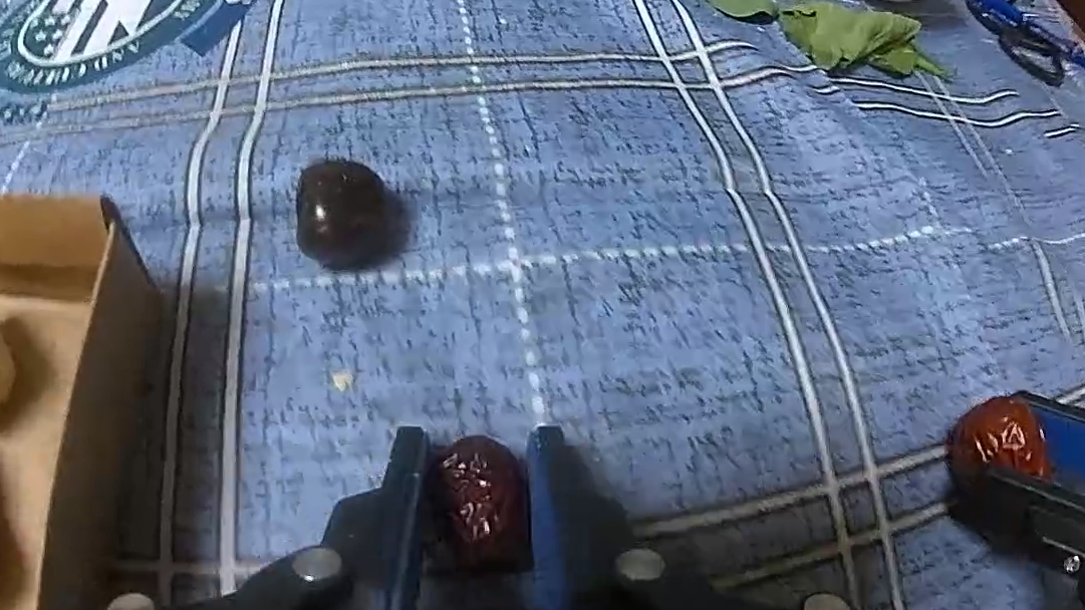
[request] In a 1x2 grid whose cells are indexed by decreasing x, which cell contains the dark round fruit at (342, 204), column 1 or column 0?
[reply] column 1
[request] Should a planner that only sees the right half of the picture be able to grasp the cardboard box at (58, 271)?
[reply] no
